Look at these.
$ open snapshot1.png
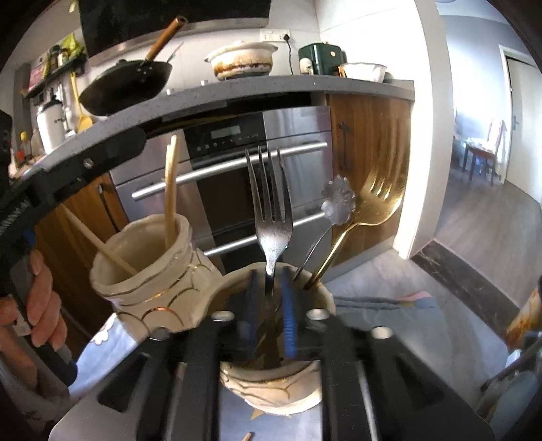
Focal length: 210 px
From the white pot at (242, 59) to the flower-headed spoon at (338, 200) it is 67.9 centimetres.
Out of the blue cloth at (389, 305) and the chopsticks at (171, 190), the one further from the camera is the blue cloth.
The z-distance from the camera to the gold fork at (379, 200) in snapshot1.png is 9.8 centimetres.
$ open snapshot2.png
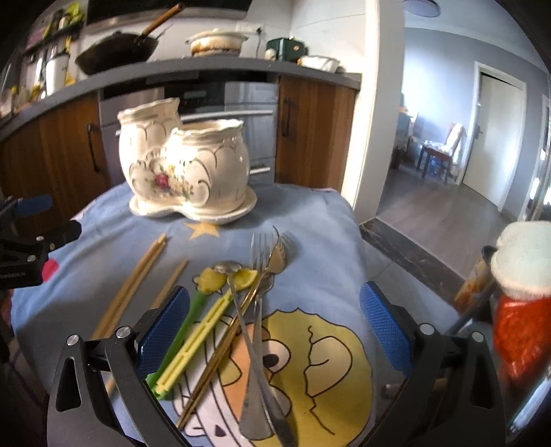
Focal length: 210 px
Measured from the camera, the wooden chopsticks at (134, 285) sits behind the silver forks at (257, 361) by 4.4 centimetres.
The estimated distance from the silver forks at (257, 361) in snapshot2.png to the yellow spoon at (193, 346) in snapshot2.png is 4.5 centimetres.
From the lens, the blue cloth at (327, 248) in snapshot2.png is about 22.5 centimetres away.
